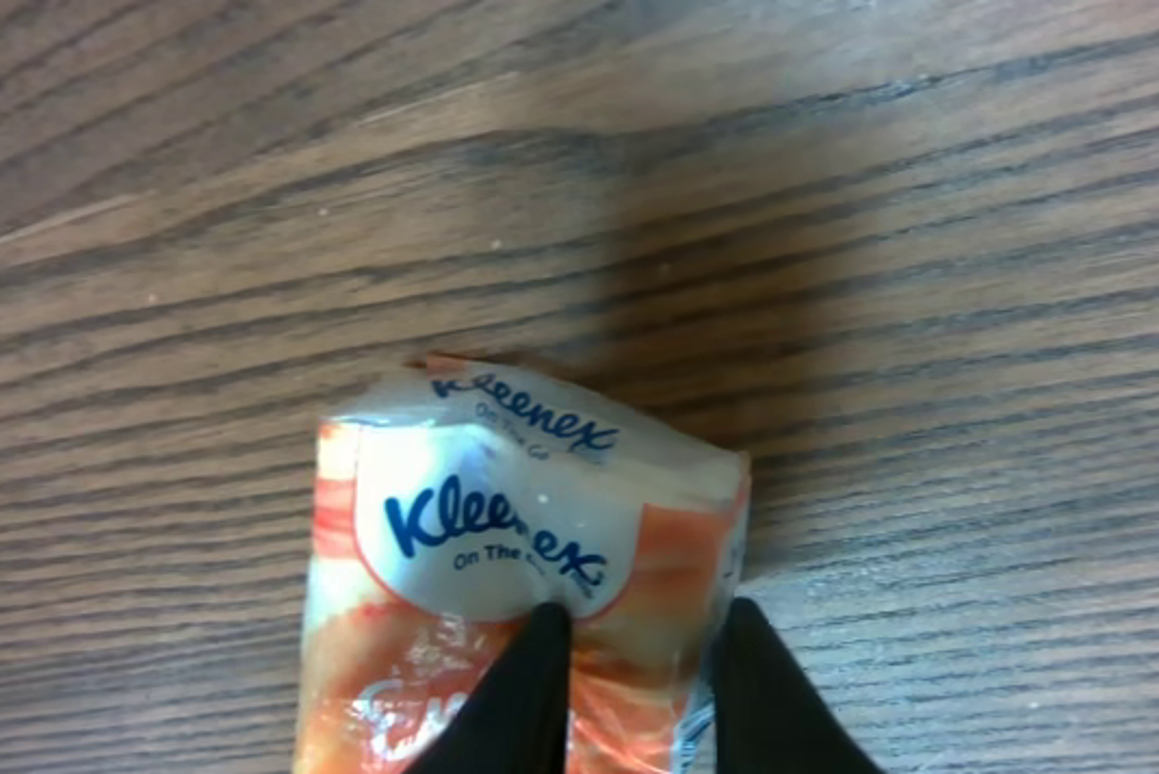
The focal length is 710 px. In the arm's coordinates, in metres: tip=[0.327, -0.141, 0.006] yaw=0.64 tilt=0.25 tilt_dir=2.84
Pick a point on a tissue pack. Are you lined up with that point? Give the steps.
Tissue pack: at (516, 532)
Where the gripper would land: (625, 641)
Gap right in the picture ≈ -0.013 m
Gap up in the picture ≈ 0.018 m
Picture right, in the arm's axes = (cos(yaw), sin(yaw)) = (cos(0.64), sin(0.64)) = (0.802, 0.597)
Picture up, in the arm's axes = (-sin(yaw), cos(yaw)) = (-0.597, 0.802)
Move = gap right × picture right + gap up × picture up = -0.013 × (0.802, 0.597) + 0.018 × (-0.597, 0.802) = (-0.021, 0.007) m
New position = tip + move = (0.327, -0.141) + (-0.021, 0.007) = (0.306, -0.134) m
Length of the move = √((-0.021)² + 0.007²) = 0.022 m
Lined up (within 0.02 m)? 0.022 ≥ 0.02, so no
